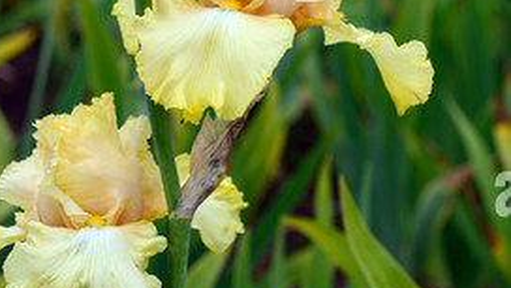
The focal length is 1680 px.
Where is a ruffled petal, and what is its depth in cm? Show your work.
Pixel: (201, 53)
Edge pixels: (123, 34), (273, 70)
Span in pixels = √((273 - 123)² + (70 - 34)²) = 154 px
True span ≈ 7.0 cm
Depth = focal length × true span / span in pixels = 1680 × 7.0 / 154 = 76.4 cm
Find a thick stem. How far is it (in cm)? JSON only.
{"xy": [175, 224], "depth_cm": 81.4}
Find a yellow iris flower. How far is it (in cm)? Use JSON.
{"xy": [256, 10], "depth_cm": 81.1}
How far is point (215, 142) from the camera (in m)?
0.822
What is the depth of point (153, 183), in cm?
84.2
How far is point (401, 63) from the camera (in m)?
0.819
